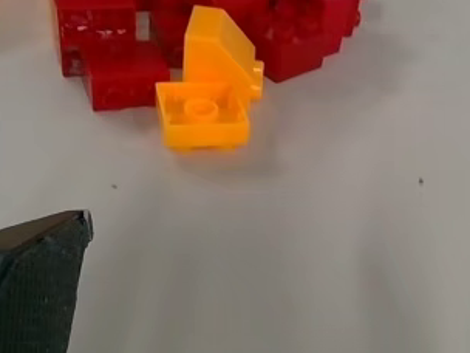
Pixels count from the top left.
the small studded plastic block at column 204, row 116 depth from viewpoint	22.3 cm
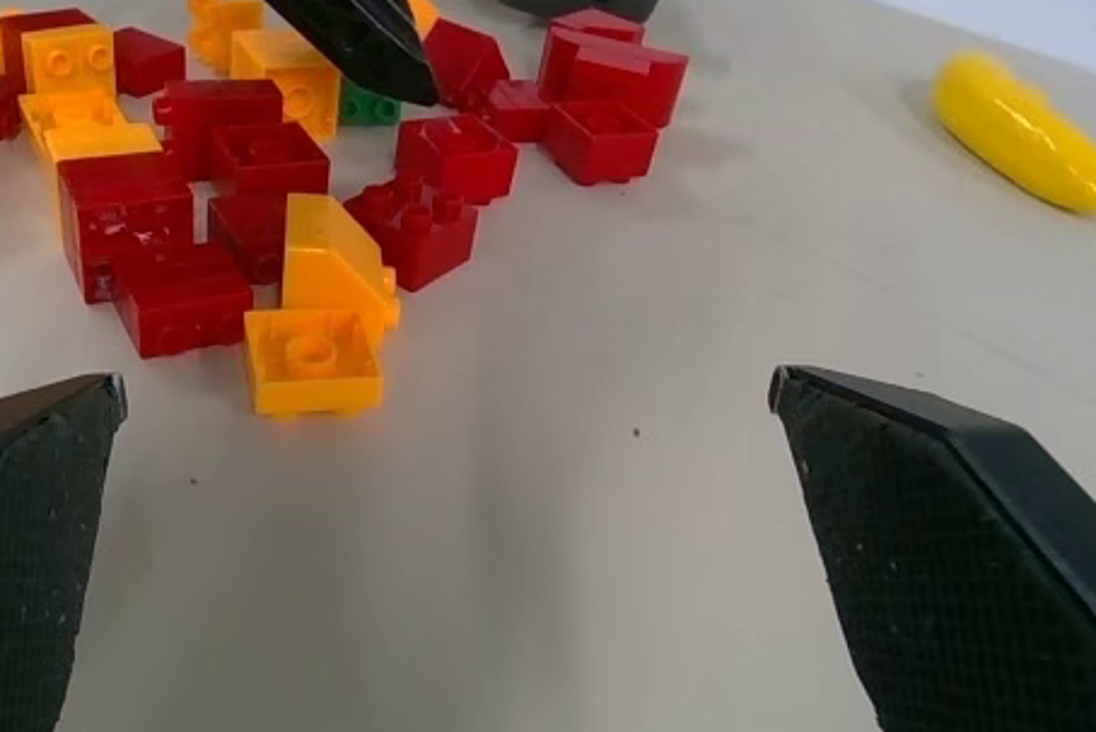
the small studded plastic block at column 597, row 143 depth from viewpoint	35.1 cm
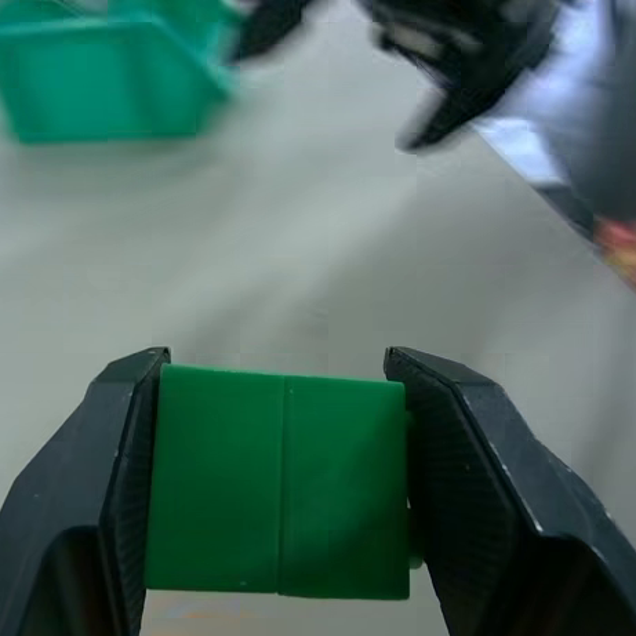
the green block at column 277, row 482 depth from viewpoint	8.1 cm
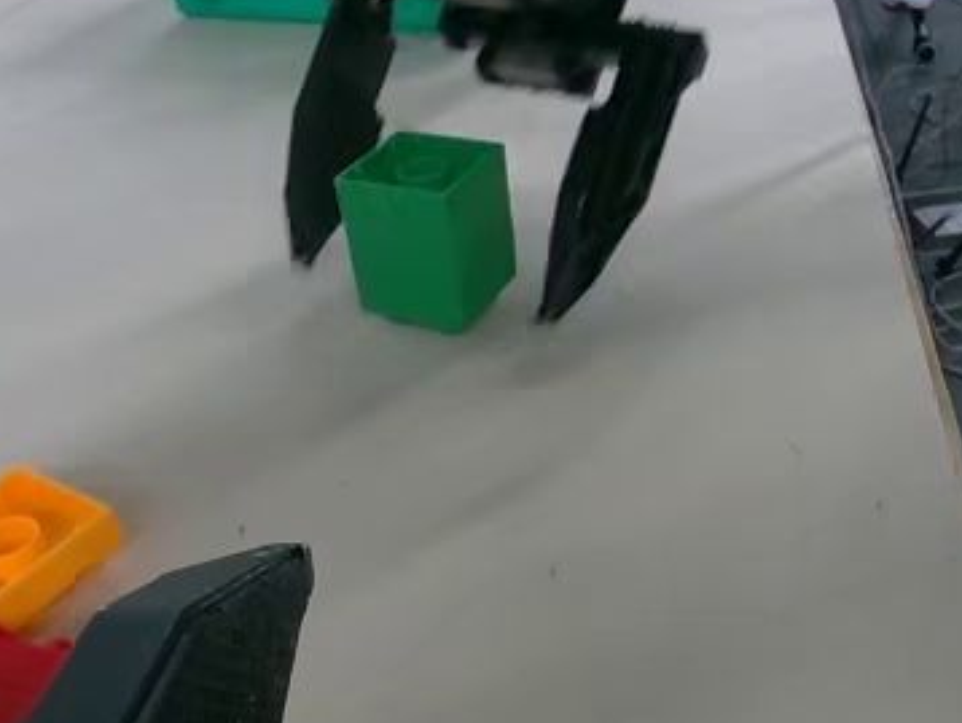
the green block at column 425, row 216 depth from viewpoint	27.7 cm
